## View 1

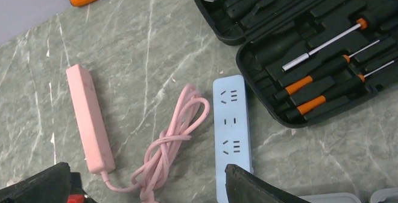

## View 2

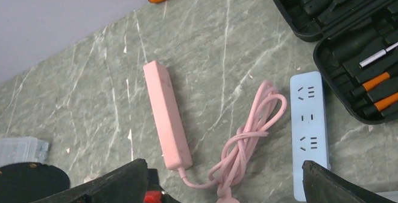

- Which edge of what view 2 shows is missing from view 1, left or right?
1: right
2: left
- 2
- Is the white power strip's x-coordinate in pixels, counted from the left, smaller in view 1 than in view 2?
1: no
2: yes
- 2
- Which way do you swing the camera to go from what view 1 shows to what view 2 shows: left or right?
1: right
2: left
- 2
